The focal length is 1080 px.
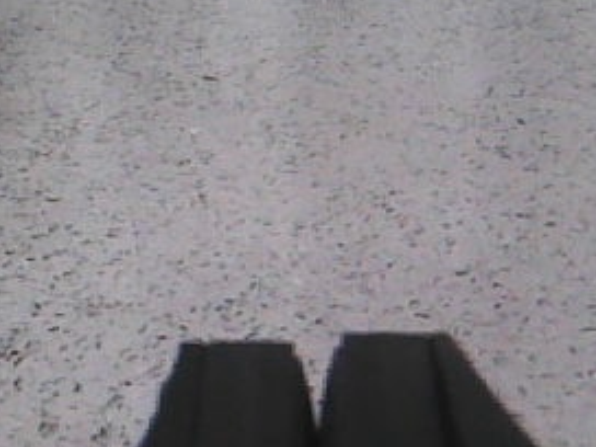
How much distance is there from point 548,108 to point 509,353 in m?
0.111

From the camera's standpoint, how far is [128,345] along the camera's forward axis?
0.794 ft

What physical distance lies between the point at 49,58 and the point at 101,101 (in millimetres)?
42

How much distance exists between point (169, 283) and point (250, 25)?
0.152 metres

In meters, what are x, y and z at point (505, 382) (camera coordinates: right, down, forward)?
(0.043, 0.032, 0.227)

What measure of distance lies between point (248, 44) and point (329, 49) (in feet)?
0.094

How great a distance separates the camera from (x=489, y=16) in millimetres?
380

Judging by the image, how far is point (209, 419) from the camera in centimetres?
9.4

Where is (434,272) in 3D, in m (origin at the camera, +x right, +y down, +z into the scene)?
(0.033, 0.012, 0.259)

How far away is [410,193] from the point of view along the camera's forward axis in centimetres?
28.7

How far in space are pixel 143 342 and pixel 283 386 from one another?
148 millimetres

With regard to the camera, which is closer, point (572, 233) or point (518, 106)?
point (572, 233)

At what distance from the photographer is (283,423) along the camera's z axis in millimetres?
93

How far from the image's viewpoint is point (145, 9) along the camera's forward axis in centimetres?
40.0

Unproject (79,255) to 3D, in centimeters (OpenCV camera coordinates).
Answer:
(-5.4, 0.8, 27.1)

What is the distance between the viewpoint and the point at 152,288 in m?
0.259

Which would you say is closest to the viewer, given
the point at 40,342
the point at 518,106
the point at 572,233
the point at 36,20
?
the point at 40,342

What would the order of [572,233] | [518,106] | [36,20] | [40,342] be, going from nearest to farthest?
[40,342]
[572,233]
[518,106]
[36,20]

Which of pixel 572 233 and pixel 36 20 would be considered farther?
pixel 36 20

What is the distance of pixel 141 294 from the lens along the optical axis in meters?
0.257

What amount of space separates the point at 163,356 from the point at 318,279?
0.139 feet

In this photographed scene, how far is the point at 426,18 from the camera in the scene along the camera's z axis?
38.1cm
